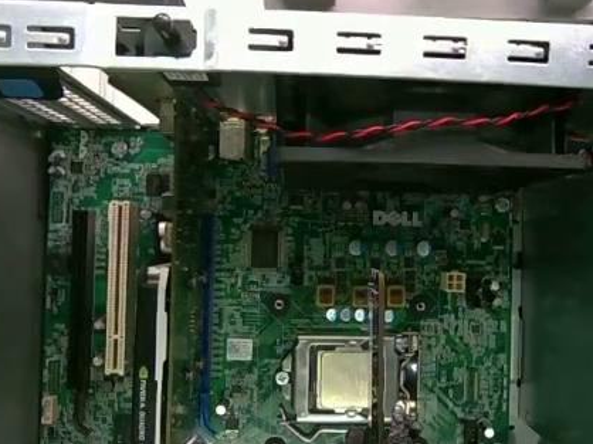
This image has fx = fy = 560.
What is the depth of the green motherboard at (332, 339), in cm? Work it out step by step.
Real size ≈ 24.3 cm
Endpoints: (44, 335), (508, 343)
Size in pixels = √((508 − 44)² + (343 − 335)²) = 464 px
Depth = focal length × real size / size in pixels = 560 × 24.3 / 464 = 29.3 cm
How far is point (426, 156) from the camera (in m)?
0.156
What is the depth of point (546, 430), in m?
0.276
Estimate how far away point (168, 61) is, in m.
0.139
